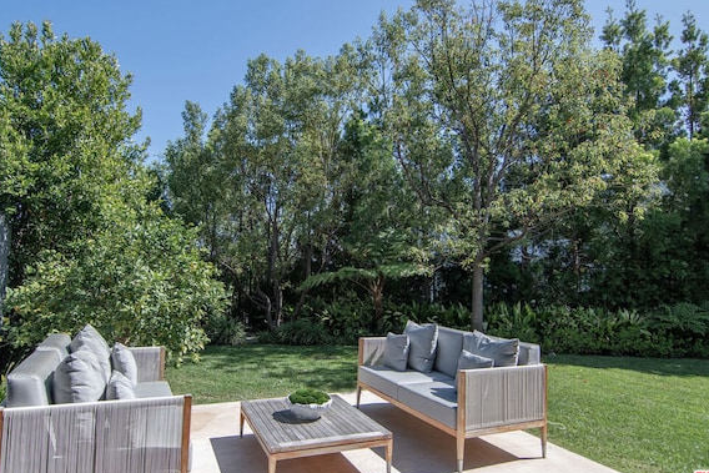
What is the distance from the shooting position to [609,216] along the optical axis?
1022cm

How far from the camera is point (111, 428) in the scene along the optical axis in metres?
2.60

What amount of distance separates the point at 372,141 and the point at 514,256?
14.7ft

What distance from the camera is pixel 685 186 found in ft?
31.3

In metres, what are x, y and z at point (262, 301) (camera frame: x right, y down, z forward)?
(-2.42, 1.71, 11.94)

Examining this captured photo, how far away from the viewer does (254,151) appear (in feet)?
33.9

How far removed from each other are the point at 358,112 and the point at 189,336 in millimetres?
7424

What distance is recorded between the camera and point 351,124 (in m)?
11.2

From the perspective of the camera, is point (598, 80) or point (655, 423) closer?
point (655, 423)

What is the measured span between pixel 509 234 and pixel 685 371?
13.4ft

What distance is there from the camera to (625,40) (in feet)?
37.5

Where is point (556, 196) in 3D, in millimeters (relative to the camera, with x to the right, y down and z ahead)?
(3623, -714, 8244)

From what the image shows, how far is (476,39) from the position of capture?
898 cm

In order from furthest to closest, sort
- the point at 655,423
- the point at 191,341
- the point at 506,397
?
the point at 191,341 > the point at 655,423 > the point at 506,397

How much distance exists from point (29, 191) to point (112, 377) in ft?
14.2

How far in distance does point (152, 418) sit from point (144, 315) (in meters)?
2.98

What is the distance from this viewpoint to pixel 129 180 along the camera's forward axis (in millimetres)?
7214

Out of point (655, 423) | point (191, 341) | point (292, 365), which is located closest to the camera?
point (655, 423)

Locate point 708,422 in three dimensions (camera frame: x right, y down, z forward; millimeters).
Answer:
(3672, 1932, 4720)

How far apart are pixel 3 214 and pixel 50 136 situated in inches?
50.3

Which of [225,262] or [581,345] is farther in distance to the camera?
[225,262]

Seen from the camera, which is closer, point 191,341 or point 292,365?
point 191,341

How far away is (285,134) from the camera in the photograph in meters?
10.4
